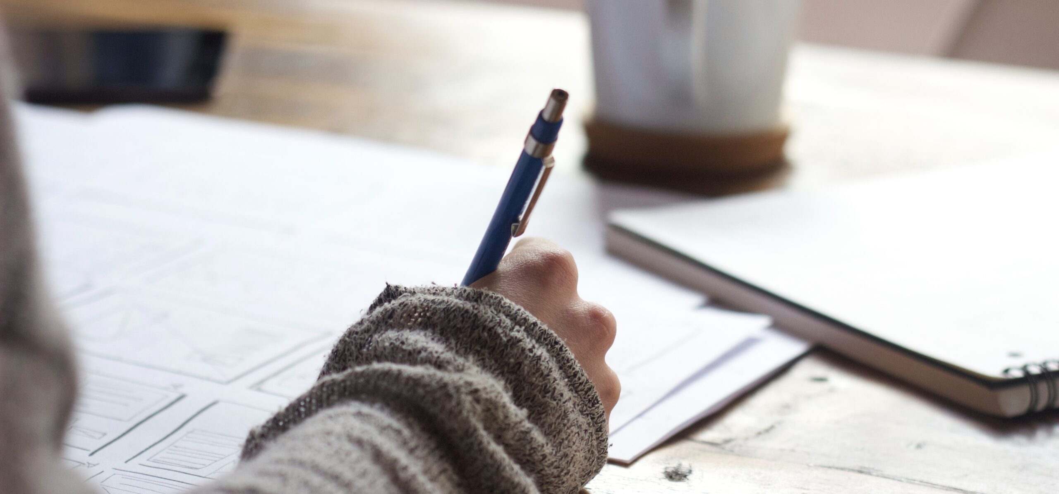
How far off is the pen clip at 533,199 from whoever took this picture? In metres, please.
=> about 0.538 metres
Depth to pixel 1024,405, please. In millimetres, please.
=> about 574 millimetres
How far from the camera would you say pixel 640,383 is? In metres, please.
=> about 0.599 metres
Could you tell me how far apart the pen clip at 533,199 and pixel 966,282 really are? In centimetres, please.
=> about 25.7 centimetres
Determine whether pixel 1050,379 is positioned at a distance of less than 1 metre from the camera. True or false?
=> true
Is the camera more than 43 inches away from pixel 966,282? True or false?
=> false
